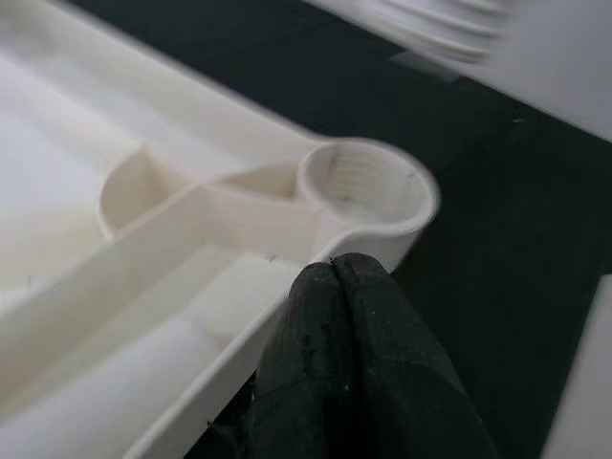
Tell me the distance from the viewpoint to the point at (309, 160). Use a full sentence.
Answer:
The point at (309, 160) is at a depth of 18.1 cm.
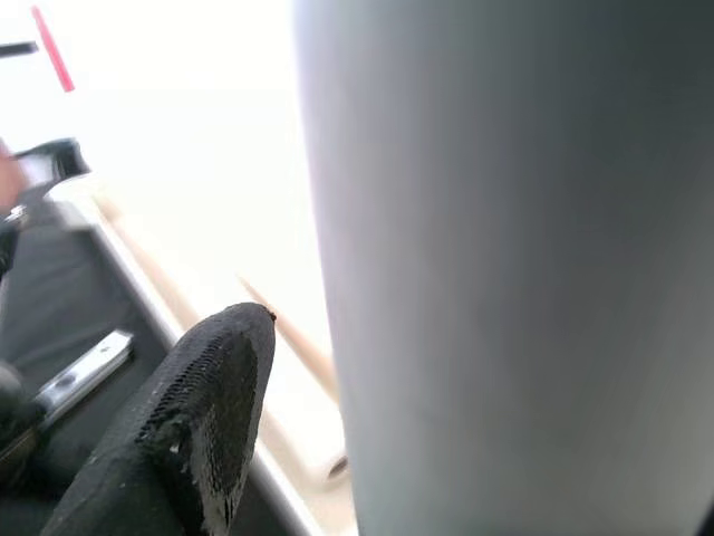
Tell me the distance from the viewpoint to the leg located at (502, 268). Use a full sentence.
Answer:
The leg located at (502, 268) is at a depth of 3.7 cm.
